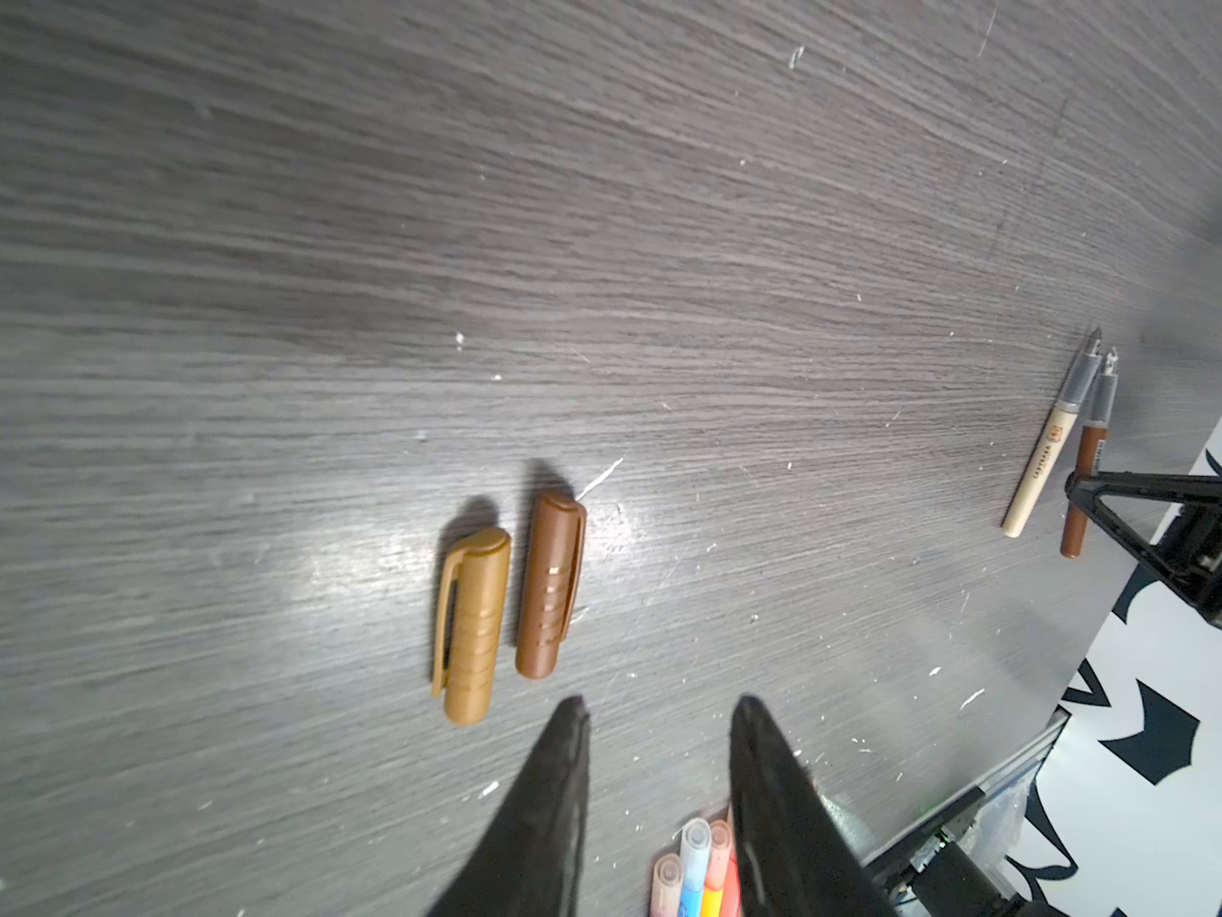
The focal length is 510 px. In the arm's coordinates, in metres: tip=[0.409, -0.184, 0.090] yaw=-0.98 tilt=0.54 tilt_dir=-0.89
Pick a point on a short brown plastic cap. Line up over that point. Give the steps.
Short brown plastic cap: at (547, 586)
Spot straight below the gripper: (538, 551)
Offset right in the picture: about 0.001 m
Offset up in the picture: about -0.011 m
Picture right, in the arm's axes = (cos(yaw), sin(yaw)) = (cos(-0.98), sin(-0.98)) = (0.557, -0.830)
Picture up, in the arm's axes = (-sin(yaw), cos(yaw)) = (0.830, 0.557)
Move = offset right * picture right + offset up * picture up = 0.001 * (0.557, -0.830) + (-0.011) * (0.830, 0.557) = (-0.009, -0.007) m
New position = tip + move = (0.409, -0.184) + (-0.009, -0.007) = (0.400, -0.191) m
Distance to move = sqrt((-0.009)^2 + (-0.007)^2) = 0.011 m
Lined up before the move (within 0.02 m)? 0.011 < 0.02, so yes
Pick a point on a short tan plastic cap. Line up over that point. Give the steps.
Short tan plastic cap: at (471, 628)
Spot straight below the gripper: (538, 551)
Offset right in the picture: about -0.021 m
Offset up in the picture: about -0.015 m
Picture right, in the arm's axes = (cos(yaw), sin(yaw)) = (cos(-0.98), sin(-0.98)) = (0.557, -0.830)
Picture up, in the arm's axes = (-sin(yaw), cos(yaw)) = (0.830, 0.557)
Move = offset right * picture right + offset up * picture up = -0.021 * (0.557, -0.830) + (-0.015) * (0.830, 0.557) = (-0.024, 0.009) m
New position = tip + move = (0.409, -0.184) + (-0.024, 0.009) = (0.385, -0.175) m
Distance to move = sqrt((-0.024)^2 + 0.009^2) = 0.026 m
Lined up before the move (within 0.02 m)? 0.026 >= 0.02, so no
